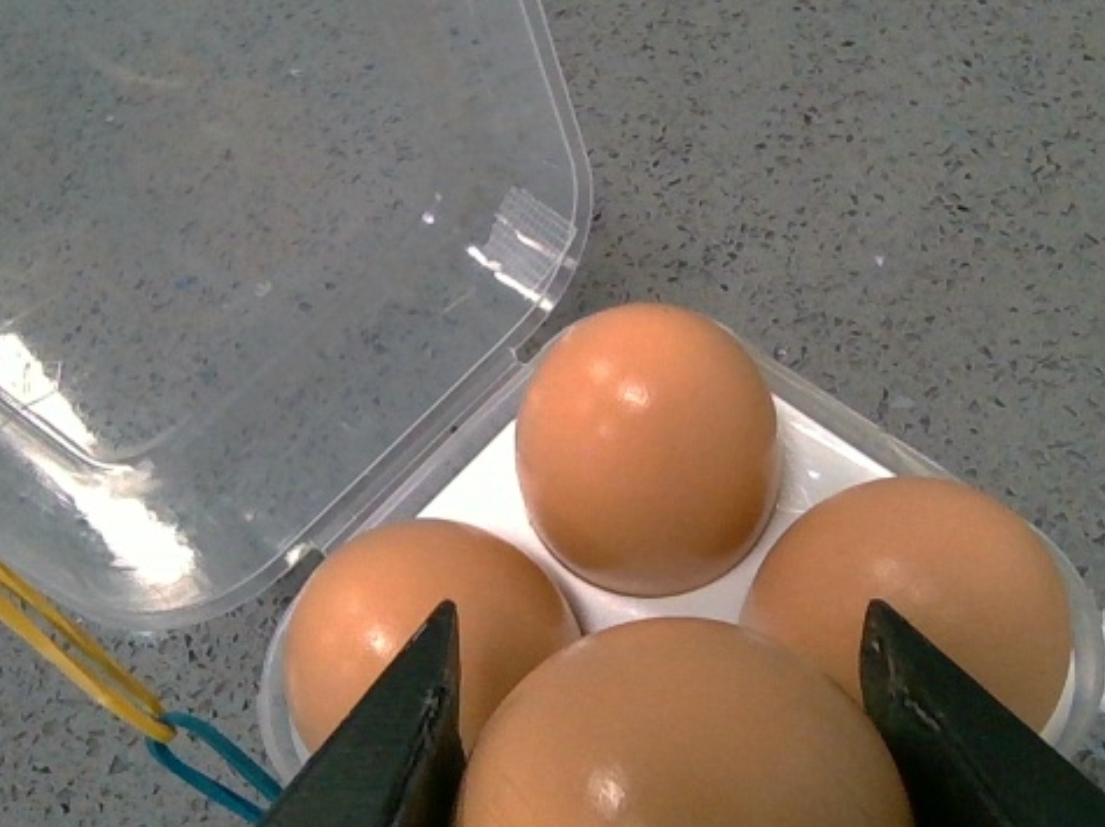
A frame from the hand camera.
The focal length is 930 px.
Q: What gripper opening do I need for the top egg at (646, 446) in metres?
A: 0.039
